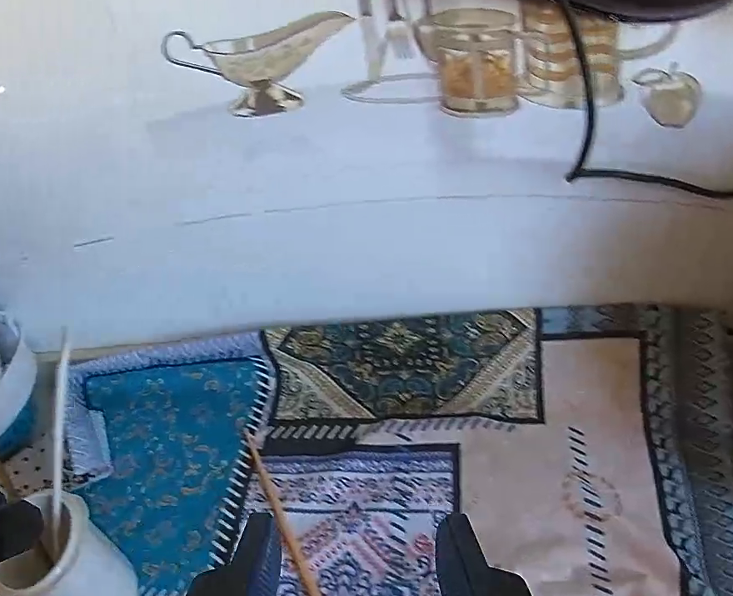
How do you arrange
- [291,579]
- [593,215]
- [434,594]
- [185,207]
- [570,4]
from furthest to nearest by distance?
[185,207] > [593,215] > [291,579] > [434,594] > [570,4]

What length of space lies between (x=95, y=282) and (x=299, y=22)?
312mm

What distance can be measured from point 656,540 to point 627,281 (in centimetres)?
20.9

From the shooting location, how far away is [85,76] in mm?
333

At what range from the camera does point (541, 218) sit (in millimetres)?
376

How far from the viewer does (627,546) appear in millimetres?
300

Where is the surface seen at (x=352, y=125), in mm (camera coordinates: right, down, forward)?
(-9, -123, 351)

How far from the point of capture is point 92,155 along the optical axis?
376 mm

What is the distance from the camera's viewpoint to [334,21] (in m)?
0.306

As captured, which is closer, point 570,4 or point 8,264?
point 570,4

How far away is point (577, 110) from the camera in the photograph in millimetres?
320

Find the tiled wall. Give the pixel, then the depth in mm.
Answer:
(117, 102), 347 mm

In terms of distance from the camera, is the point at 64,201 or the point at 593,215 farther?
the point at 64,201

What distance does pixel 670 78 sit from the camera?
0.952 ft

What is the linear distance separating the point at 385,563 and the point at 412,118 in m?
0.311

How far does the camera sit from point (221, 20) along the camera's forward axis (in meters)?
0.308

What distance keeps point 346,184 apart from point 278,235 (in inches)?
2.87

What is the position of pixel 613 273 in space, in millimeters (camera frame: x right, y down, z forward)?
(203, -27, 393)
